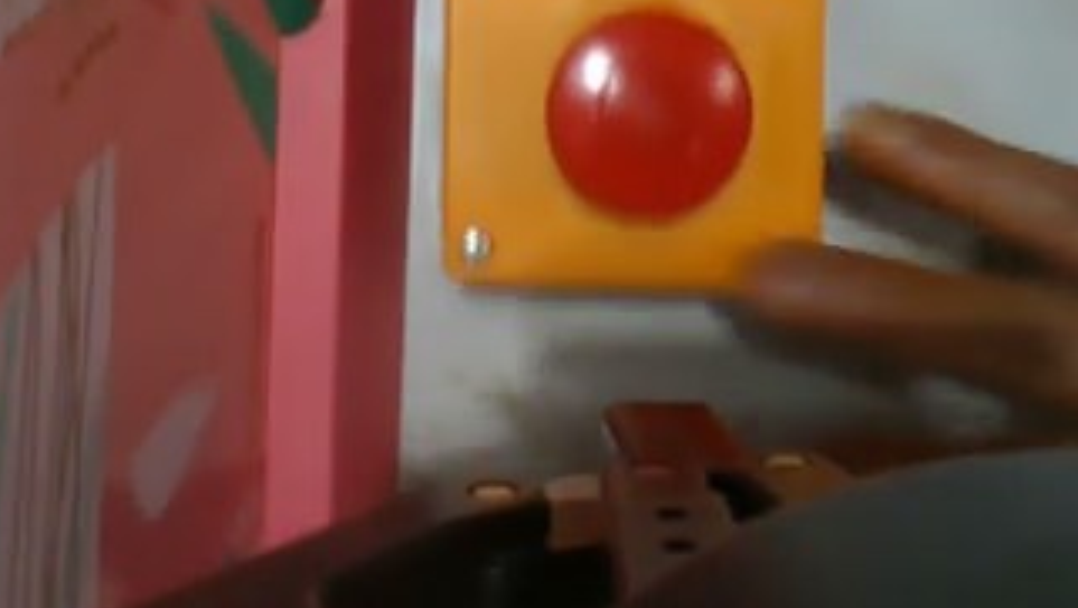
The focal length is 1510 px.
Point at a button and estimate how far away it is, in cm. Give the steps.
Position in the image: (646, 95)
Edge pixels: (649, 11), (649, 220)
Size in pixels = 220 - 11 = 209 px
Actual size ~ 4.2 cm
Depth = focal length * actual size / size in pixels = 1510 * 4.2 / 209 = 30.3 cm
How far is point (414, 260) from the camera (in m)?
0.376
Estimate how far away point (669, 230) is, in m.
0.313
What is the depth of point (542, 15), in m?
0.312
